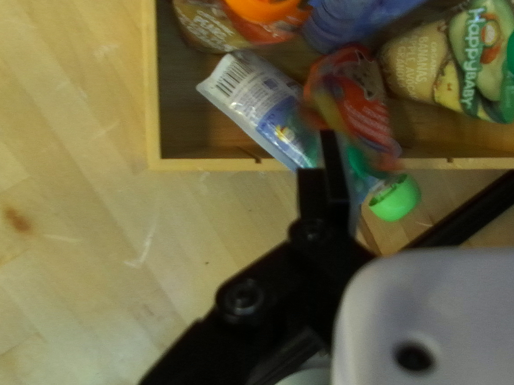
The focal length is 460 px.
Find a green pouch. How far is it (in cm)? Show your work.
Location: (448, 69)
Endpoints: (453, 7), (513, 120)
Size in the image = sqrt((513 - 453)^2 + (120 - 7)^2) = 128 px
Physical size ≈ 7.7 cm
Distance from the camera = focal length * physical size / size in the image = 460 * 7.7 / 128 = 27.7 cm
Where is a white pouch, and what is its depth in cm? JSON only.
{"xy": [255, 100], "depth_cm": 28.9}
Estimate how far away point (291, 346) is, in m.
0.397
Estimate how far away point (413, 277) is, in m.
0.075
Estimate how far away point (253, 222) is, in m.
0.368
